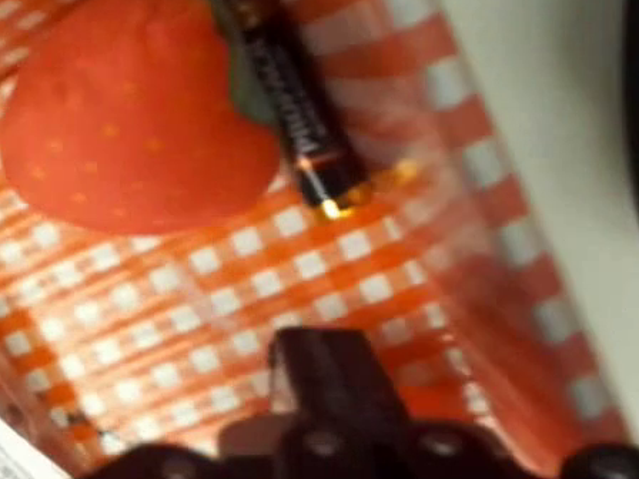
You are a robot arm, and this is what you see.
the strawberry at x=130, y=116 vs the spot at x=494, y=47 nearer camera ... The strawberry at x=130, y=116.
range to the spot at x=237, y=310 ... 0.24 m.
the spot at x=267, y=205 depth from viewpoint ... 0.23 m.
